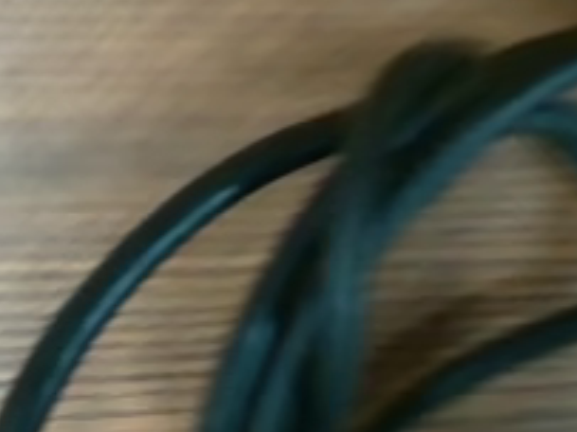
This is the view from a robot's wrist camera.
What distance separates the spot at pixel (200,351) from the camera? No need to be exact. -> Maybe 14 centimeters.
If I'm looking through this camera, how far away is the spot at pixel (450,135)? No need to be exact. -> Roughly 13 centimeters from the viewpoint.
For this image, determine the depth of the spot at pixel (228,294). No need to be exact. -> It's about 14 centimeters away.
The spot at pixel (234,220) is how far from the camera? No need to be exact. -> About 13 centimeters from the camera.
